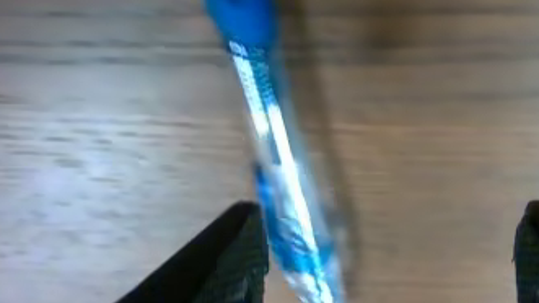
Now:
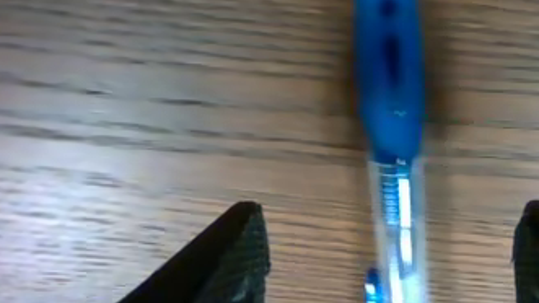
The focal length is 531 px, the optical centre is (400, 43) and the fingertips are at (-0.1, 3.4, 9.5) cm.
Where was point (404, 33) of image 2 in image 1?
out of view
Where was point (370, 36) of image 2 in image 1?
out of view
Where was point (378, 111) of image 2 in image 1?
[215, 1]
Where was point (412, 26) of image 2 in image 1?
out of view
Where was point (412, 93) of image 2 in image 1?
out of view
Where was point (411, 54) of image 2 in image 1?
out of view
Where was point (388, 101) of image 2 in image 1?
out of view
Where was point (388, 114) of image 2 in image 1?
[225, 3]
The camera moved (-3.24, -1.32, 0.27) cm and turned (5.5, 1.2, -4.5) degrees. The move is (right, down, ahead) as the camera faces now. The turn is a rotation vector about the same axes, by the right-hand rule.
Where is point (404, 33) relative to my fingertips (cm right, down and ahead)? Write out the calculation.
Match in image 1: out of view, so can't triangulate
Depth ≈ 9.3 cm
Right of the camera = (x − centre x) × depth / focal length = (404 − 400) × 9.3 / 531 = 0.1 cm
Down from the camera = (y − centre y) × depth / focal length = (33 − 43) × 9.3 / 531 = -0.2 cm
Offset = (right, down, depth) − fingertips = (0.1, -0.2, 9.3) − (-0.1, 3.4, 9.5) = (0.2, -3.6, -0.2) cm
Between the fingers? no
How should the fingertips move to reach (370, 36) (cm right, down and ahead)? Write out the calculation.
Match in image 1: out of view, so can't triangulate
Depth ≈ 9.3 cm
Right of the camera = (x − centre x) × depth / focal length = (370 − 400) × 9.3 / 531 = -0.5 cm
Down from the camera = (y − centre y) × depth / focal length = (36 − 43) × 9.3 / 531 = -0.1 cm
Offset = (right, down, depth) − fingertips = (-0.5, -0.1, 9.3) − (-0.1, 3.4, 9.5) = (-0.4, -3.5, -0.2) cm
Between the fingers? no
